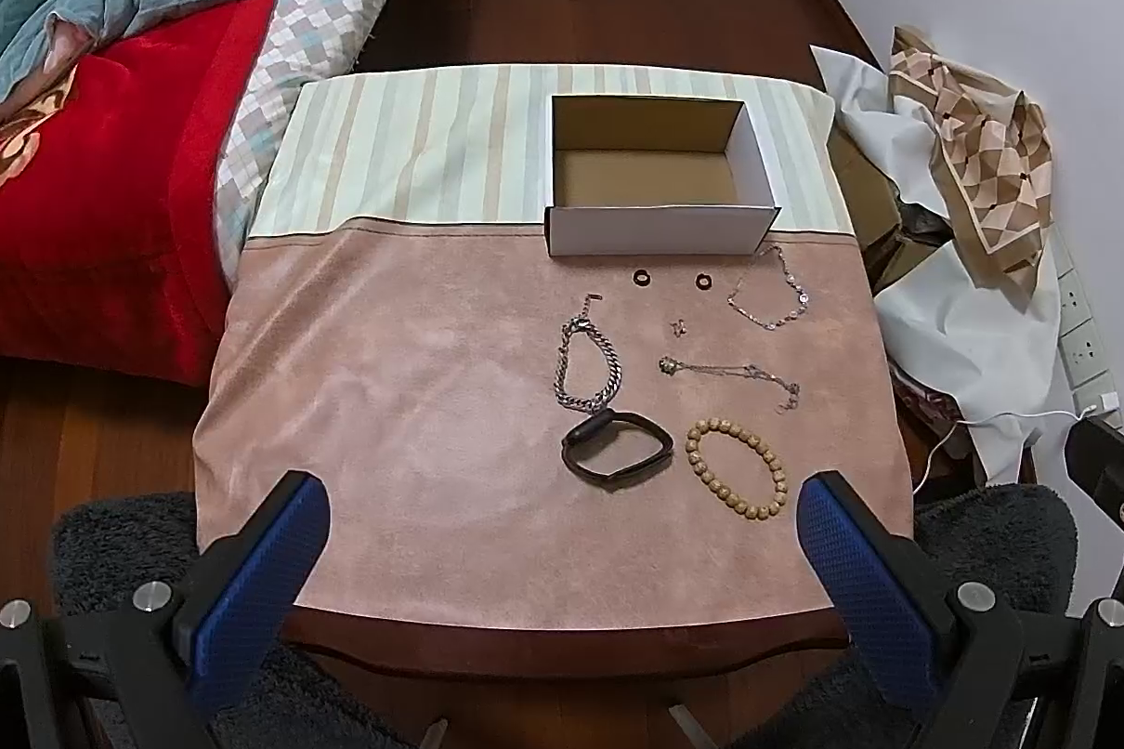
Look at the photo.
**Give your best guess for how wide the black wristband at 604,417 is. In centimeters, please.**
6.7 cm.

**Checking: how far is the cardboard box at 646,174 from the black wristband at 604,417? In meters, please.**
0.236 m.

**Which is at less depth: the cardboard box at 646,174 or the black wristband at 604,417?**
The black wristband.

